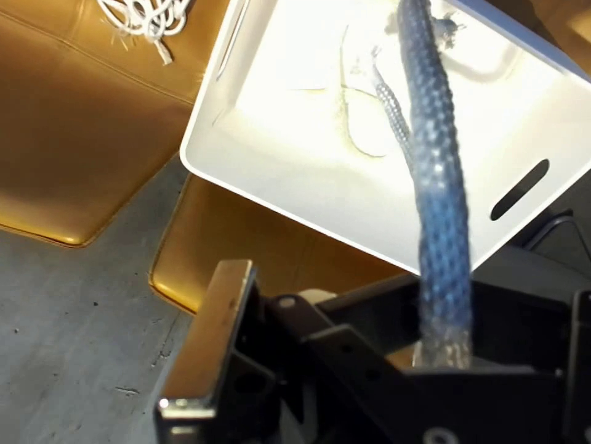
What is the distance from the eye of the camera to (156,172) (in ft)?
1.874

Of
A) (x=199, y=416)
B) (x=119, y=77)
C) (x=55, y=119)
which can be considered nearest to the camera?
(x=199, y=416)

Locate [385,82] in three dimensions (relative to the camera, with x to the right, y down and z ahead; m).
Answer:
(0.114, -0.176, 0.561)

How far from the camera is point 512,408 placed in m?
0.081

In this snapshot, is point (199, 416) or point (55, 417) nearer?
point (199, 416)

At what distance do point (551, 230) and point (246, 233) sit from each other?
134.3 centimetres

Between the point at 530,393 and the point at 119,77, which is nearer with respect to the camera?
the point at 530,393

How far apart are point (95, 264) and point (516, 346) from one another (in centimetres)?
61.1

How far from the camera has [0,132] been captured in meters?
0.535

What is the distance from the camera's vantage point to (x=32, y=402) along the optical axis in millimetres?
504

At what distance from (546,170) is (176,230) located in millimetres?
442

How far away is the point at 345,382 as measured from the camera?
82 mm

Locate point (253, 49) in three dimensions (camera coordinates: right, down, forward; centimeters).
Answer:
(-5.0, -21.4, 56.4)

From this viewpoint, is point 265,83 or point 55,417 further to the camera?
point 265,83

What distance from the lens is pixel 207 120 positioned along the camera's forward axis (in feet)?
1.781

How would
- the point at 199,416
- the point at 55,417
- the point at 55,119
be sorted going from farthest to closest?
the point at 55,119 > the point at 55,417 > the point at 199,416

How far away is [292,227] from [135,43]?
1.052ft

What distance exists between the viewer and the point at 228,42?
1.478ft

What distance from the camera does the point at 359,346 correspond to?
9.4 centimetres

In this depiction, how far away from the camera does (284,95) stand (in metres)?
0.608

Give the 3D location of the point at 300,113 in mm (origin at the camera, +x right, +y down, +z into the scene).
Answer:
(8, -149, 619)

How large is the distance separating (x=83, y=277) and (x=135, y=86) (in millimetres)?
264

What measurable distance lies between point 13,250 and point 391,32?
0.544 m
